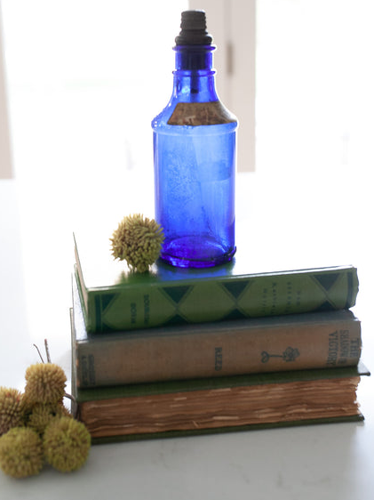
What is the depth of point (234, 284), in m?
0.523
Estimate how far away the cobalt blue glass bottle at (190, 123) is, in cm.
57.8
